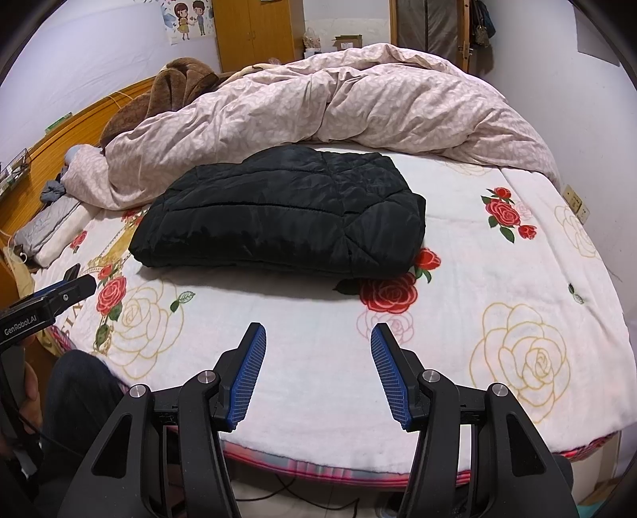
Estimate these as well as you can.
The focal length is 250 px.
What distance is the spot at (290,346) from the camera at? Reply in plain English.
It's about 11.8 inches away.
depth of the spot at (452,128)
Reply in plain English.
It's roughly 20.1 inches from the lens.
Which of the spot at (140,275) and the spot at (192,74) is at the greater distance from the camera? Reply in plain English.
Looks like the spot at (192,74).
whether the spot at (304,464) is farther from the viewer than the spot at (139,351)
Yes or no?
No.
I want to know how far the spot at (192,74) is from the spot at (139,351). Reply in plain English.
32.7 inches
